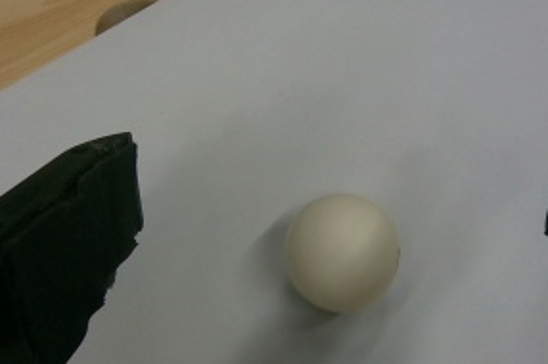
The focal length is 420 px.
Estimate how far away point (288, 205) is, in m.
0.18
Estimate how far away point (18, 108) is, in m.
0.19
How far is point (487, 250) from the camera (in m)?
0.17
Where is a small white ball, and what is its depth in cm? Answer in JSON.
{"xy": [342, 248], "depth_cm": 13.1}
